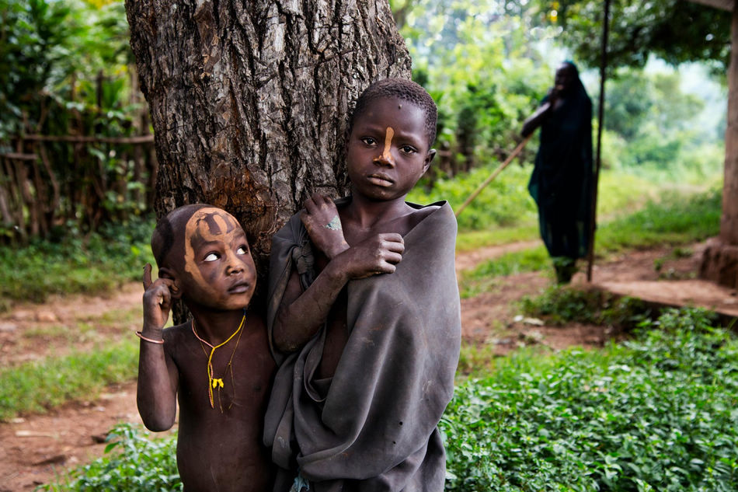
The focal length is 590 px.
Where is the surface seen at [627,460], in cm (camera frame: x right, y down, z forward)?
(111, 92, 255)

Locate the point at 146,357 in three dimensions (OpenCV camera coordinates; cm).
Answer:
(-59, 30, 158)

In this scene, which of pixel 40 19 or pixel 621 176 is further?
pixel 621 176

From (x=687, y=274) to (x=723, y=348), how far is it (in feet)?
9.65

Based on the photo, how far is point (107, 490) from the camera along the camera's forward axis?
248cm

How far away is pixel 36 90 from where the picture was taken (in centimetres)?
736

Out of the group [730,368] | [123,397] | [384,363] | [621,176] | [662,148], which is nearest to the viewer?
[384,363]

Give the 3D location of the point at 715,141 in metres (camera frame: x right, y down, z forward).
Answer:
(14.66, -4.43, 25.11)

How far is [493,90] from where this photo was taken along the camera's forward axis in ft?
42.2

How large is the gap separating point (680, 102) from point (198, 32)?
26.9 m

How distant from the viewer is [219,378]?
5.60ft

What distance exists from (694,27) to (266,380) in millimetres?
8529

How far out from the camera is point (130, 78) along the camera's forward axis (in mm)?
9516

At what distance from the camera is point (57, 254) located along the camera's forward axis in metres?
7.04

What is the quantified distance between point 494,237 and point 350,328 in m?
7.71

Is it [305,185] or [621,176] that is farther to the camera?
[621,176]

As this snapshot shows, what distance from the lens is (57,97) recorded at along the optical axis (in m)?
7.43

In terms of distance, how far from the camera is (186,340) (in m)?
1.73

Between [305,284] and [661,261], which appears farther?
[661,261]

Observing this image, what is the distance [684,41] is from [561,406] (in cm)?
755

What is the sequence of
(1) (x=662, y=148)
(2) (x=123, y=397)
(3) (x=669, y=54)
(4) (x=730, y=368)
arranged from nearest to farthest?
(4) (x=730, y=368)
(2) (x=123, y=397)
(3) (x=669, y=54)
(1) (x=662, y=148)

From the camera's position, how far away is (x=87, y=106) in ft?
24.9

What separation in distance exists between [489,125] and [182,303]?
35.8 ft
